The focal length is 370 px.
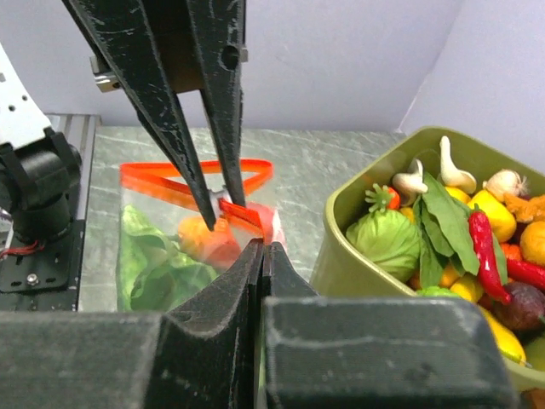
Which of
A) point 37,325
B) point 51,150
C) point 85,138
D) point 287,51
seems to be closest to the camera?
point 37,325

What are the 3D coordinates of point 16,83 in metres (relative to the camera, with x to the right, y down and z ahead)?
(-0.261, -0.123, 0.377)

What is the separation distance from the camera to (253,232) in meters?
0.165

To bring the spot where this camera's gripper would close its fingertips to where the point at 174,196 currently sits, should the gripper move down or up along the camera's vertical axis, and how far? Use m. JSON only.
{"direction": "up", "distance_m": 0.022}

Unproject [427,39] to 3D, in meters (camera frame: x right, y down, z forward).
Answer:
(0.338, -0.360, 0.794)

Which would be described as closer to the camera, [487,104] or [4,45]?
[4,45]

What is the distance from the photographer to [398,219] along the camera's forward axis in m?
0.465

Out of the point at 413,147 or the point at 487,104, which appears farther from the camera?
the point at 487,104

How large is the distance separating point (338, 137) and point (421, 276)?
469mm

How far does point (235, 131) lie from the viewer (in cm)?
16.0

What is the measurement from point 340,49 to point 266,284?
748 millimetres

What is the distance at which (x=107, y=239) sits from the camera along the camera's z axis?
51.3 centimetres

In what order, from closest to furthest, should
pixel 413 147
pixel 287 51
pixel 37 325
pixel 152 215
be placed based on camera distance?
1. pixel 37 325
2. pixel 152 215
3. pixel 413 147
4. pixel 287 51

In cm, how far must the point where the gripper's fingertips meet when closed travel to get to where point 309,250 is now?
42.9

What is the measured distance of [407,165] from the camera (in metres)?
0.591

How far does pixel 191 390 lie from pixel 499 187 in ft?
2.007

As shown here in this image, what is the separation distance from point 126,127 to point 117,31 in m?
0.636

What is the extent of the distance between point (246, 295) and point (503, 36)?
799 mm

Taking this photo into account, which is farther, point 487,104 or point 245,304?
point 487,104

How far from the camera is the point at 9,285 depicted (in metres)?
0.427

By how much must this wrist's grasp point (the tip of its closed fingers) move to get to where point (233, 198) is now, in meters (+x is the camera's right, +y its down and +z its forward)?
(-0.016, -0.021, 0.025)

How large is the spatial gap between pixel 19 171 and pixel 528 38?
791mm

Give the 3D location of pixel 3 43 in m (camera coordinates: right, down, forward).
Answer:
(-0.428, -0.256, 0.590)

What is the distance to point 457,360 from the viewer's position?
3.1 cm

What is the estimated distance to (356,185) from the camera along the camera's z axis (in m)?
0.449

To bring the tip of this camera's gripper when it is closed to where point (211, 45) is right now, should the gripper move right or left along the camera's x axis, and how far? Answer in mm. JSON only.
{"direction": "left", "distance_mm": 20}

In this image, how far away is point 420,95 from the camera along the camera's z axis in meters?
0.885
